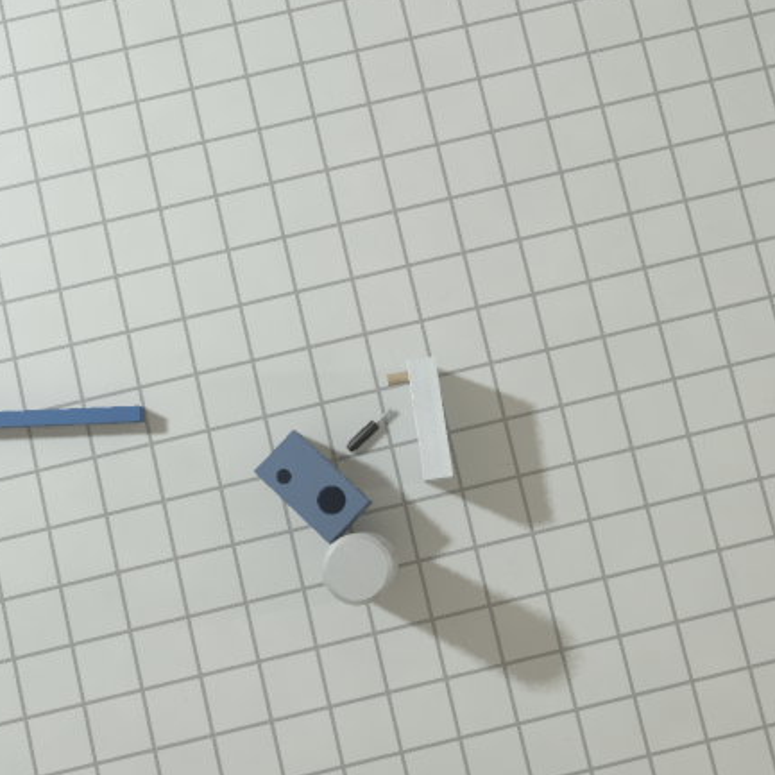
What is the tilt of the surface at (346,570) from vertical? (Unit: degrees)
90 degrees
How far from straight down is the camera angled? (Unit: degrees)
6 degrees
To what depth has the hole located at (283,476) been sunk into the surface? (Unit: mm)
11 mm
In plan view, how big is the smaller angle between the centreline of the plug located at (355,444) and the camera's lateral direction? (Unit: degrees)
44 degrees
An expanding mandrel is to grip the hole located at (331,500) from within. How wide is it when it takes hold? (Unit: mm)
23 mm
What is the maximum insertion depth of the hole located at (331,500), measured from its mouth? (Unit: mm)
26 mm
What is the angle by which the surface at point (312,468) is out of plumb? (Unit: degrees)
90 degrees
